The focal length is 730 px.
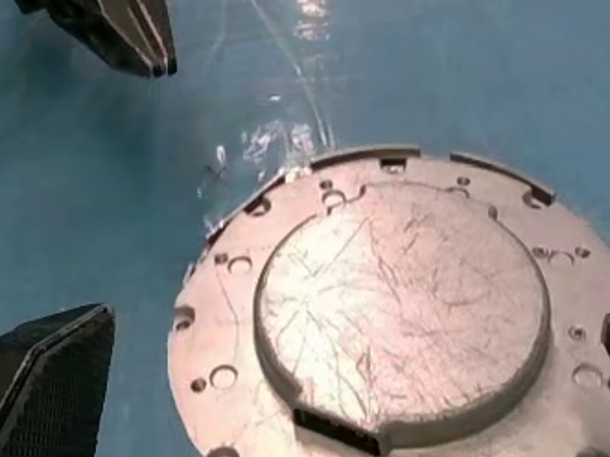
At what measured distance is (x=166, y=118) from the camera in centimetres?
26.2

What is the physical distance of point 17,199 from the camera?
0.789 feet

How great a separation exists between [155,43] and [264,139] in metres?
0.069

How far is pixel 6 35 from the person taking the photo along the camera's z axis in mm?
314

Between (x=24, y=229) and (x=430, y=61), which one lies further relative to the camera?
(x=430, y=61)

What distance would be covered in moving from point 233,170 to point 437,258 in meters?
0.107

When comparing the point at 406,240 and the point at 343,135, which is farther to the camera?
the point at 343,135

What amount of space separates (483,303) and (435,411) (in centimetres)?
2.6

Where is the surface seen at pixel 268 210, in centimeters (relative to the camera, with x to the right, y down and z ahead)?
(-0.9, -0.4, 17.4)

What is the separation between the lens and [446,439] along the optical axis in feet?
0.421

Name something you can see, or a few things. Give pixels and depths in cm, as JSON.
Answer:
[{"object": "scuffed silver-grey lid", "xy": [404, 345], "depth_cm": 13.6}]

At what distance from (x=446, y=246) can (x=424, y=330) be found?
22 mm

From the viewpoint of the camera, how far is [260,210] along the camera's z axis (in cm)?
17.4

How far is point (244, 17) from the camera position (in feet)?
1.001

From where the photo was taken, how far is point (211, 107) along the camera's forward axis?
0.868 feet

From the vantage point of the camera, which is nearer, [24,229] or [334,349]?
[334,349]

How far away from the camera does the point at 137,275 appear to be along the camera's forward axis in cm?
21.2

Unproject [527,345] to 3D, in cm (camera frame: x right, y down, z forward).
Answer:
(4.0, 2.2, 13.4)
